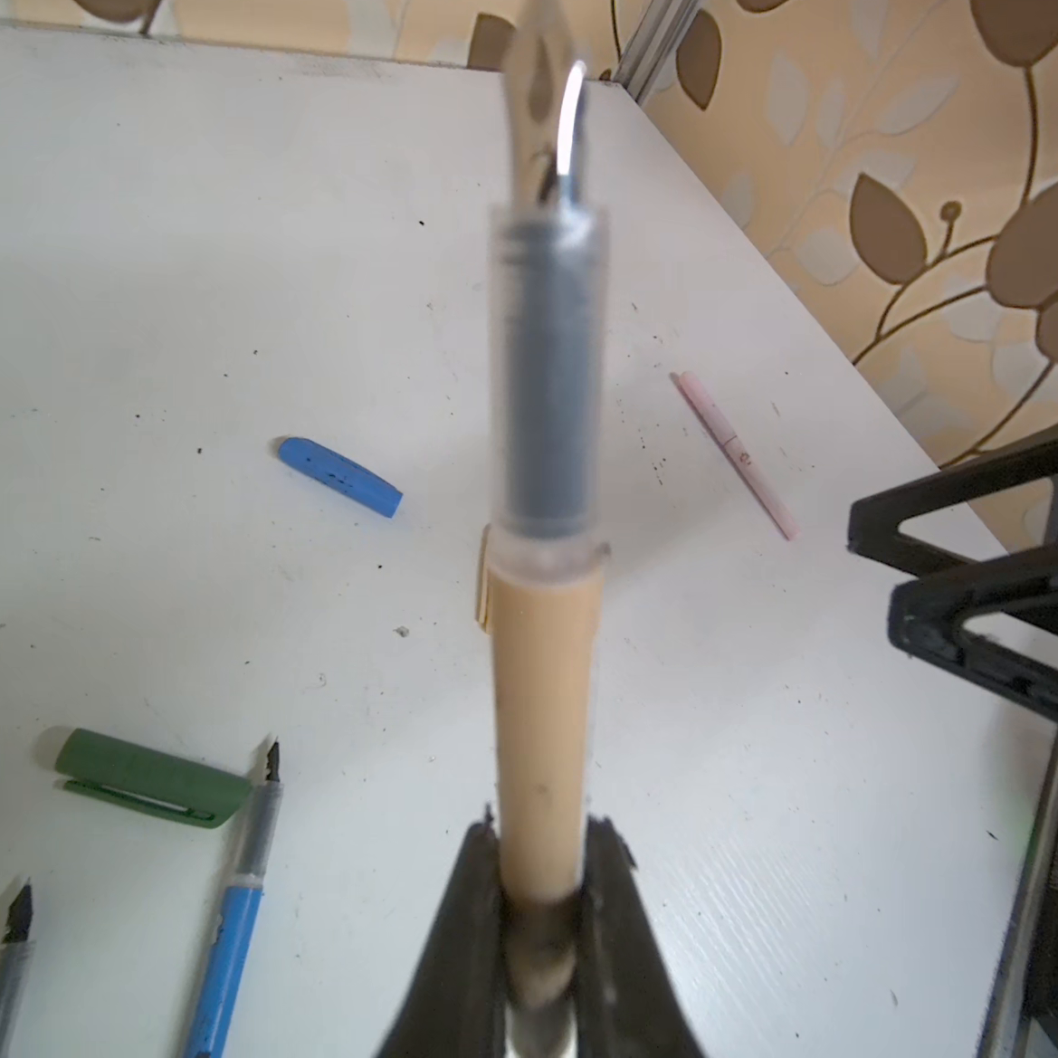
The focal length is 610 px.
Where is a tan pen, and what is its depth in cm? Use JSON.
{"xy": [547, 279], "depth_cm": 4.8}
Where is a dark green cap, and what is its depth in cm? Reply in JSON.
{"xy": [160, 784], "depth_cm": 20.0}
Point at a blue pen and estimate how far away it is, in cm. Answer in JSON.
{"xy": [239, 905], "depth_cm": 19.4}
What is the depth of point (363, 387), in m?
0.33
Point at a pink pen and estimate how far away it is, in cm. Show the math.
Position in the image: (685, 381)
Edges: (681, 373), (795, 537)
Size in pixels = sqrt((795 - 681)**2 + (537 - 373)**2) = 200 px
Real size ~ 13.8 cm
Depth = focal length * real size / size in pixels = 610 * 13.8 / 200 = 42.1 cm
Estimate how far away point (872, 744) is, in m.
0.37
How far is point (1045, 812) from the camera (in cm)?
41.6
